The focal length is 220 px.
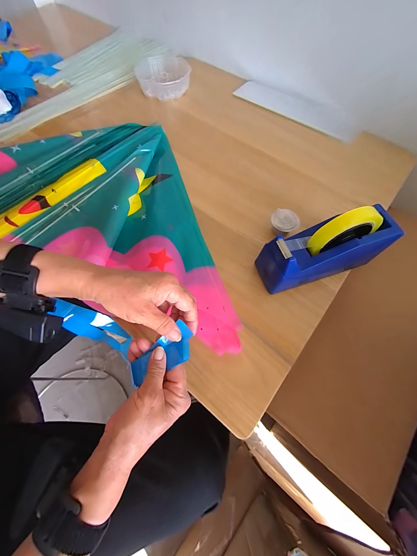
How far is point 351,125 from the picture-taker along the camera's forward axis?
2.140 feet

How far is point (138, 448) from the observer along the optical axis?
0.681 ft

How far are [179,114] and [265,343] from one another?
25.90 inches

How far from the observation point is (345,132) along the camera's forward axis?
67.1 cm

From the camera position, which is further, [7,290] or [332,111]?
[332,111]

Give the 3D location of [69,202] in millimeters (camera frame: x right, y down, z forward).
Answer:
(-282, -153, 437)

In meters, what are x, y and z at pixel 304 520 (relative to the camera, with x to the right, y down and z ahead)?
(0.176, 0.446, 0.395)

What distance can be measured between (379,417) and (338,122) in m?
0.782

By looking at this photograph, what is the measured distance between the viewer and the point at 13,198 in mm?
455

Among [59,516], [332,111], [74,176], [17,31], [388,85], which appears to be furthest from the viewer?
[17,31]

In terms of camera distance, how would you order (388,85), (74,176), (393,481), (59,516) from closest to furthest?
(59,516)
(393,481)
(74,176)
(388,85)

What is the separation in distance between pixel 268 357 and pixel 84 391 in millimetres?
751

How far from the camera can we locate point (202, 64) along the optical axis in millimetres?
731

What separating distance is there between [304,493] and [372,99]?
3.662ft

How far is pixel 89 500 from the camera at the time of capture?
191 mm

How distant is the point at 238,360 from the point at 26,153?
2.095 ft

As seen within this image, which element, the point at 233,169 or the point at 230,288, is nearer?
the point at 230,288

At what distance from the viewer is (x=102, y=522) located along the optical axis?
19.3 centimetres

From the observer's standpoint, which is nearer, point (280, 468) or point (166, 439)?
point (166, 439)

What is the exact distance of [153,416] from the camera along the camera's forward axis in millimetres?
218

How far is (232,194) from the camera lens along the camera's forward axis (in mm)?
477

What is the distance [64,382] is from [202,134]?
937 mm

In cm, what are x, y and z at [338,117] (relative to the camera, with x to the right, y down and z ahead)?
(39.6, -49.0, 65.4)
